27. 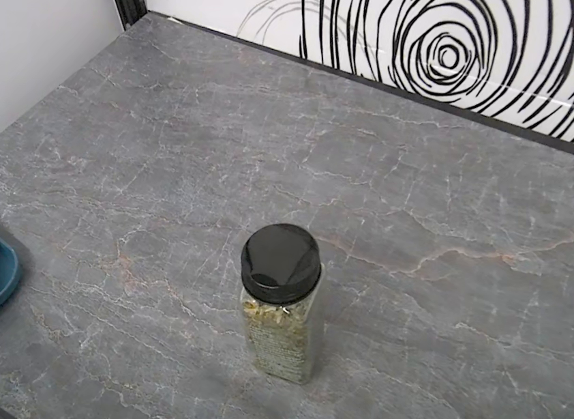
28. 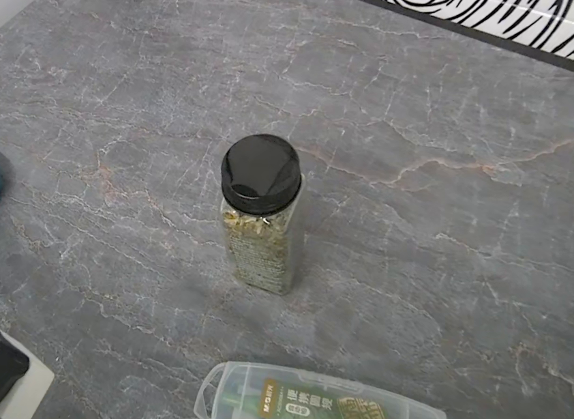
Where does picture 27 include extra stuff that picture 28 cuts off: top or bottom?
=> top
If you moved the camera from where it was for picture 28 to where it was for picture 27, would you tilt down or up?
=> up
